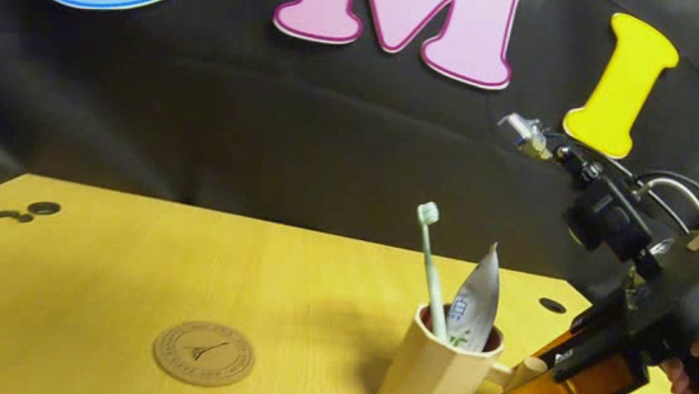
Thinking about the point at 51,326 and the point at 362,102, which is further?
the point at 362,102

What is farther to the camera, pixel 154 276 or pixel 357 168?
pixel 357 168

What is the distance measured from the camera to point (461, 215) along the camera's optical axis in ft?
2.229

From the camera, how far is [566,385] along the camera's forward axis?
0.677 feet

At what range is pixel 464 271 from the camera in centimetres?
66.6

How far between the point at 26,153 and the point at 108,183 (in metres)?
0.178

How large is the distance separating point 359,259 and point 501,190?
281 mm

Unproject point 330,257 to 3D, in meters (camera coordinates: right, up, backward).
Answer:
(-0.028, -0.102, -0.601)

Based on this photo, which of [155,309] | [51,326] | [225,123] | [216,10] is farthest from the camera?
[225,123]

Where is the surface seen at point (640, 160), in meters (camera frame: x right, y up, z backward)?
(0.587, 0.103, -0.663)

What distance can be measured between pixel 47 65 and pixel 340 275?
1.926 feet

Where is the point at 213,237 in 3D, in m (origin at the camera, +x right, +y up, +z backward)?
(-0.195, -0.063, -0.556)

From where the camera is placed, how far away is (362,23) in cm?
53.1

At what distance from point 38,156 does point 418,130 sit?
64.2cm

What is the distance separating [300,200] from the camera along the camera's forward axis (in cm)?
64.9

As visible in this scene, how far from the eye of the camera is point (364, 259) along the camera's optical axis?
2.042ft

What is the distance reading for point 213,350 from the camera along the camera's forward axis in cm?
32.3

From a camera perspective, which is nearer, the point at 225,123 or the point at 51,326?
the point at 51,326

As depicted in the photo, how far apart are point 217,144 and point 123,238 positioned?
0.709 feet

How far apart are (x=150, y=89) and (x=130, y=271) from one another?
0.314m

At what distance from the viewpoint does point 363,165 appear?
24.85 inches

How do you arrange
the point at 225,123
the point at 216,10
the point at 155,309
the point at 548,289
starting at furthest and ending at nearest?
the point at 548,289 > the point at 225,123 > the point at 216,10 > the point at 155,309

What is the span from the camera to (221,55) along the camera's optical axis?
1.728 feet
